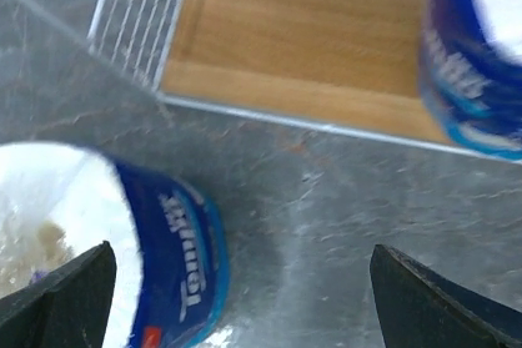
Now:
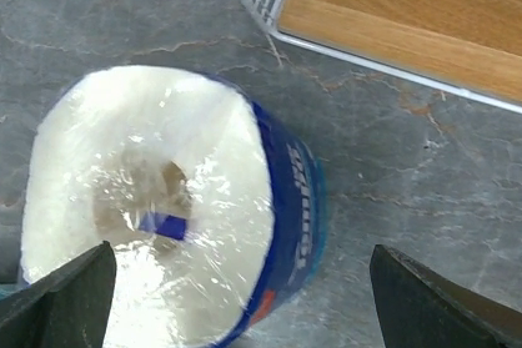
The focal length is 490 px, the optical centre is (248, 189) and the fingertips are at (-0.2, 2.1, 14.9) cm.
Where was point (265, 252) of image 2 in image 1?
[138, 293]
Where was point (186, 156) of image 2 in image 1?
[59, 218]
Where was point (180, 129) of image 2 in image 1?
[51, 194]
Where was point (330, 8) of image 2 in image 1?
[204, 69]
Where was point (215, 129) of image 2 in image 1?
[82, 190]
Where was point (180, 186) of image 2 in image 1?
[57, 245]
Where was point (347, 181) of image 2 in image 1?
[242, 220]
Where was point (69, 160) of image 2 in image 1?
out of view
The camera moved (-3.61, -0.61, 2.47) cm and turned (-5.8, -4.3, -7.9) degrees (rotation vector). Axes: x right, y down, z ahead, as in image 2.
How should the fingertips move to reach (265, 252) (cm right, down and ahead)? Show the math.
In image 1: (138, 293)
Lens distortion: small
With the camera's turn undone = (138, 293) rotated by (5.8, 4.3, 7.9) degrees = (168, 228)
Shift in x = 168 − 265 = -97 px
Pixels from centre = 168 − 248 = -80 px
Depth = (focal length × move right − pixels from centre × move ahead) / shift = (490 × (-3.61) − (-80) × 2.47) / (-97) = (-1768.9 − (-197.6)) / (-97) = -1571.3 / (-97) = 16.2 cm
Right of the camera = (x − centre x) × depth / focal length = (265 − 248) × 16.2 / 490 = 0.6 cm
Down from the camera = (y − centre y) × depth / focal length = (252 − 189) × 16.2 / 490 = 2.1 cm
From the fingertips = (right, down, depth) − fingertips = (0.6, 2.1, 16.2) − (-0.2, 2.1, 14.9) = (0.8, 0.0, 1.3) cm
Between the fingers? maybe
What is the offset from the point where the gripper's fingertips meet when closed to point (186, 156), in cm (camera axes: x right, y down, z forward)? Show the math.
In image 1: (59, 218)
Lens distortion: small
With the camera's turn undone = (59, 218) rotated by (5.8, 4.3, 7.9) degrees = (101, 145)
Shift in x = 101 − 186 = -85 px
Pixels from centre = 101 − 248 = -147 px
Depth = (focal length × move right − pixels from centre × move ahead) / shift = (490 × (-3.61) − (-147) × 2.47) / (-85) = (-1768.9 − (-363.09)) / (-85) = -1405.81 / (-85) = 16.5 cm
Right of the camera = (x − centre x) × depth / focal length = (186 − 248) × 16.5 / 490 = -2.1 cm
Down from the camera = (y − centre y) × depth / focal length = (156 − 189) × 16.5 / 490 = -1.1 cm
From the fingertips = (right, down, depth) − fingertips = (-2.1, -1.1, 16.5) − (-0.2, 2.1, 14.9) = (-1.9, -3.2, 1.6) cm
Between the fingers? no
